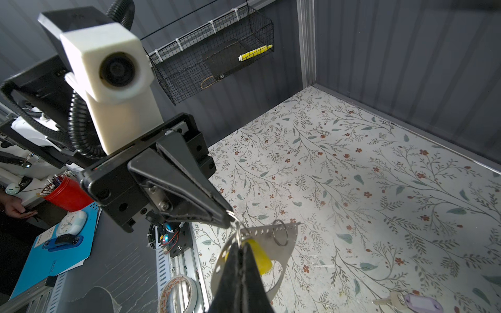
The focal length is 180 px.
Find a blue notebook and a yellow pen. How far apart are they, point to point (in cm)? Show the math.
Blue notebook: at (49, 260), depth ≈ 65.5 cm
Yellow pen: at (260, 50), depth ≈ 54.7 cm
Difference across the image ≈ 102.6 cm
Depth difference = 65.5 − 54.7 = 10.8 cm
Total distance = √(difference across the image² + depth difference²) = √(102.6² + 10.8²) = 103.2 cm
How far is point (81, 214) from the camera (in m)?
0.720
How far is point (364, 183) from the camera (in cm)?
47.0
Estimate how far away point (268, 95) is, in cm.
84.6
